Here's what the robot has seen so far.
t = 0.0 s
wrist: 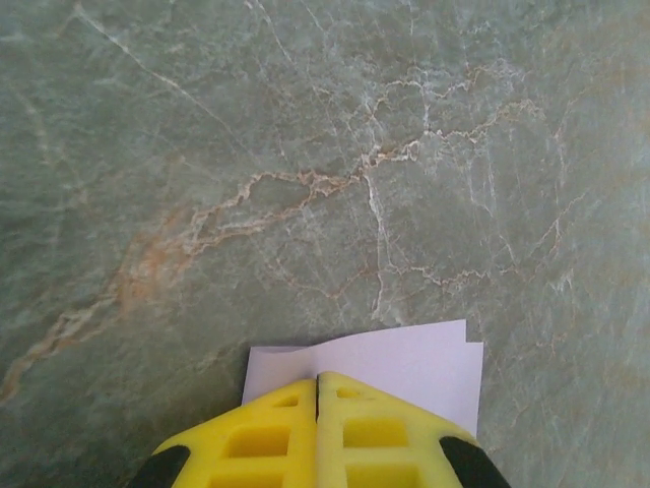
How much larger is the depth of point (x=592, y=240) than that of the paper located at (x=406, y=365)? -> 0.116 meters
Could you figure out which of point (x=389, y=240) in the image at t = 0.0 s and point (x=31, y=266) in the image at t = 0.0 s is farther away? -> point (x=389, y=240) in the image at t = 0.0 s
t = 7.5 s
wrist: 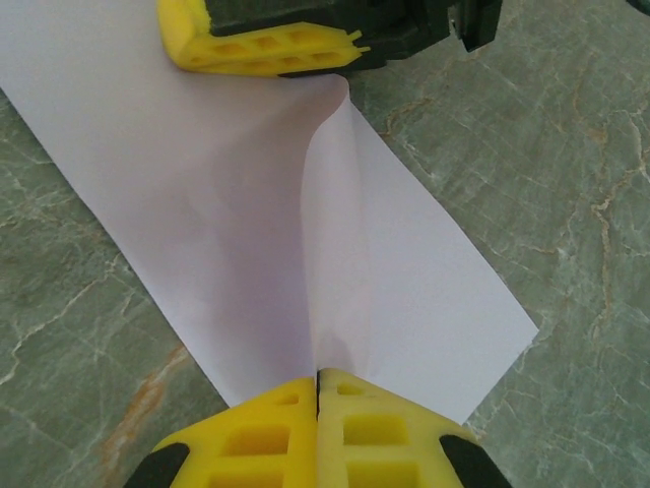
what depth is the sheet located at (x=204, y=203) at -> 0.119 meters
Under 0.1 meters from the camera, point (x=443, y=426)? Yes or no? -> yes
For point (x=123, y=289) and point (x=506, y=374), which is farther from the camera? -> point (x=506, y=374)
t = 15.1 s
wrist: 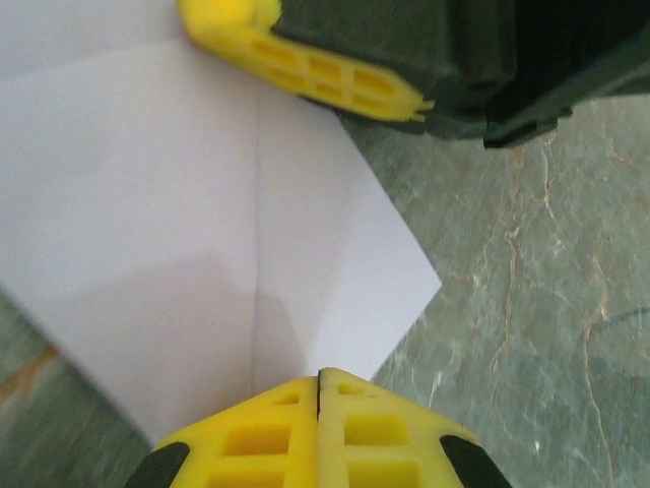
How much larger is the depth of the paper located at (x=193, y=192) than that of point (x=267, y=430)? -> 0.024 meters
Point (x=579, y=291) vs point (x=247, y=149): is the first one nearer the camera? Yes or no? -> no
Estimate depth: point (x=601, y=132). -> 0.278 meters
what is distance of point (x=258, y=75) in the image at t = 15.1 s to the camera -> 0.110 meters
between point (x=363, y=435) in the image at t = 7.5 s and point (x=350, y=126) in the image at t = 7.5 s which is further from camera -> point (x=350, y=126) in the image at t = 7.5 s
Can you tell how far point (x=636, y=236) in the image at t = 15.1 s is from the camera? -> 0.264 meters
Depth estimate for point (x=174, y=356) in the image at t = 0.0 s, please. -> 0.075 meters
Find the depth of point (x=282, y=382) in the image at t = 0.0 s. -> 0.091 meters
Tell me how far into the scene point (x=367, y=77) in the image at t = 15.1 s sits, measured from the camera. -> 0.085 meters
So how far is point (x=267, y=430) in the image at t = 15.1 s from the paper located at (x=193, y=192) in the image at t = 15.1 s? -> 0.056 meters
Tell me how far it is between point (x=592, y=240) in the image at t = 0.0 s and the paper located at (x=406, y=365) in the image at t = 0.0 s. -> 0.184 meters
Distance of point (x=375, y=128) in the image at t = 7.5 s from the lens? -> 0.152 meters
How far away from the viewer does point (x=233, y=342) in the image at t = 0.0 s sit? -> 0.083 meters
